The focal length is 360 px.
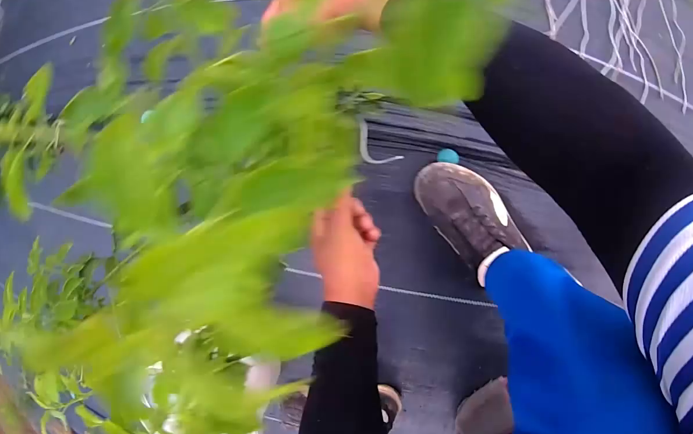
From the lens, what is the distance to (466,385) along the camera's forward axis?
2.090ft

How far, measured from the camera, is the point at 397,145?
51.0 cm

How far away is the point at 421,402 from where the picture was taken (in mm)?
643

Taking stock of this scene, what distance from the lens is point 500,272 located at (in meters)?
0.303

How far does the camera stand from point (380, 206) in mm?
606

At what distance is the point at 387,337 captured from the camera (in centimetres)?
62.4

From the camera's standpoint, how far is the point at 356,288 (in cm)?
35.3
